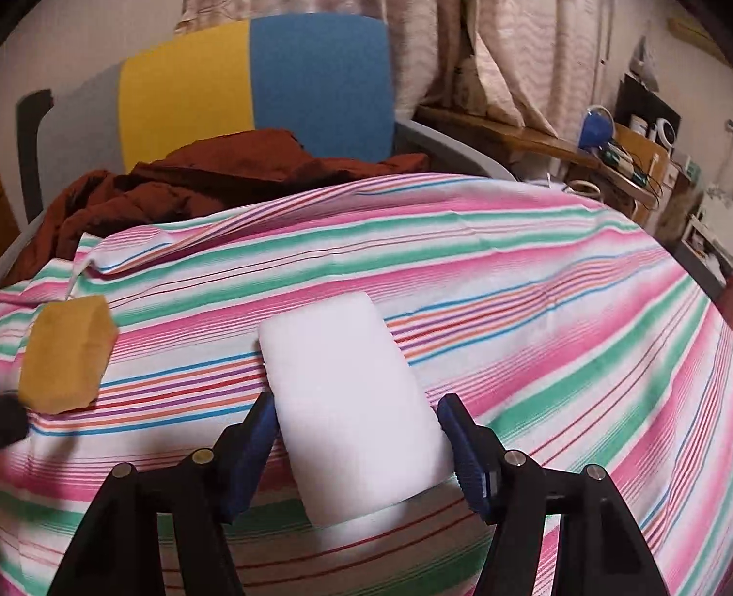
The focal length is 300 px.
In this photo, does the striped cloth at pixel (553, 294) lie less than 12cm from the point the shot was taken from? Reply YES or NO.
NO
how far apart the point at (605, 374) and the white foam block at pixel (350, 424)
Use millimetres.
~161mm
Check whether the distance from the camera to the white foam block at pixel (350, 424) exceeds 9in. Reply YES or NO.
NO
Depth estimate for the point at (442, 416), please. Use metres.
~0.101m
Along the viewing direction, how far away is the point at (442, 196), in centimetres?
~26.5cm
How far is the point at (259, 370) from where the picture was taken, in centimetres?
~13.7cm
